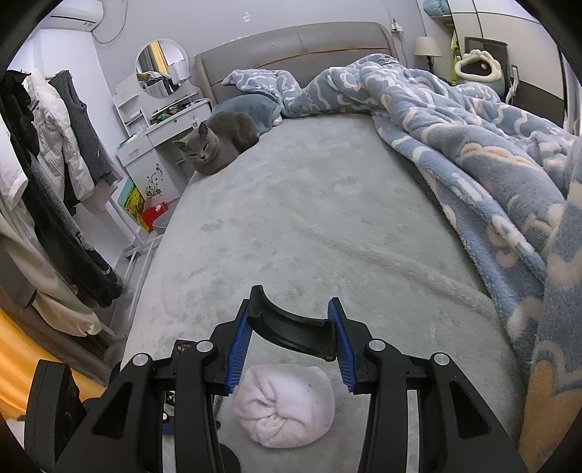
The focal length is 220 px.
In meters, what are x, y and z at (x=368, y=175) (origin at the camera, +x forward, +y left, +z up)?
(0.348, -0.131, 0.116)

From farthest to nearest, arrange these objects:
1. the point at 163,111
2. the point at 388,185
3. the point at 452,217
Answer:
the point at 163,111 → the point at 388,185 → the point at 452,217

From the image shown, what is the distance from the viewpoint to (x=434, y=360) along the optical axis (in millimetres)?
63

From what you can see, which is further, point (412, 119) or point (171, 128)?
point (171, 128)

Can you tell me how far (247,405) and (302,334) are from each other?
0.07 metres

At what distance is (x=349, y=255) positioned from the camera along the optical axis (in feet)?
0.77

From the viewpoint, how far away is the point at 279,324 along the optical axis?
0.11 meters

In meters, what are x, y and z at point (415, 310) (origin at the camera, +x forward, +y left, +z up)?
(0.167, -0.109, -0.057)

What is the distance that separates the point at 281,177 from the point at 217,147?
0.27 meters

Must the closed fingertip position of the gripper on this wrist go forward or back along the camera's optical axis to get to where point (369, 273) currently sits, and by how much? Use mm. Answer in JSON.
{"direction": "forward", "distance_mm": 81}

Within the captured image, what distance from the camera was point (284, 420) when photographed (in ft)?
0.34

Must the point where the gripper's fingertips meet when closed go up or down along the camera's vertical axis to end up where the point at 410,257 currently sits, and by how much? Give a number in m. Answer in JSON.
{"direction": "up", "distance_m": 0.024}

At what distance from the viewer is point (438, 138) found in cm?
26.2

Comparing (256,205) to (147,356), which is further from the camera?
(256,205)

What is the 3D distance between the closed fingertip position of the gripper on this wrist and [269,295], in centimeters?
10.1

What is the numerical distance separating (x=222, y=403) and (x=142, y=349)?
5.60 inches

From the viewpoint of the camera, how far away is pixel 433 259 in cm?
19.6

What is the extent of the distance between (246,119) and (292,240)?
0.57 metres

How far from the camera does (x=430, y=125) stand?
0.28m

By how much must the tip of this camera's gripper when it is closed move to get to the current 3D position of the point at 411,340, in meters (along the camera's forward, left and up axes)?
(0.020, -0.097, -0.041)

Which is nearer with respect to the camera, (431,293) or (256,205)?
(431,293)

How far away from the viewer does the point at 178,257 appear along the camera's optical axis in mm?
328

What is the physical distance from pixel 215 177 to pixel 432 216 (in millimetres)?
496

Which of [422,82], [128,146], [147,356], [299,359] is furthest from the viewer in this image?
[128,146]

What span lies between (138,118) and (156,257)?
1.65m

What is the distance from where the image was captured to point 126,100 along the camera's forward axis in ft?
3.66

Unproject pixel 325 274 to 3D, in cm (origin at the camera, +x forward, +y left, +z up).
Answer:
(22.6, -3.5, -3.1)
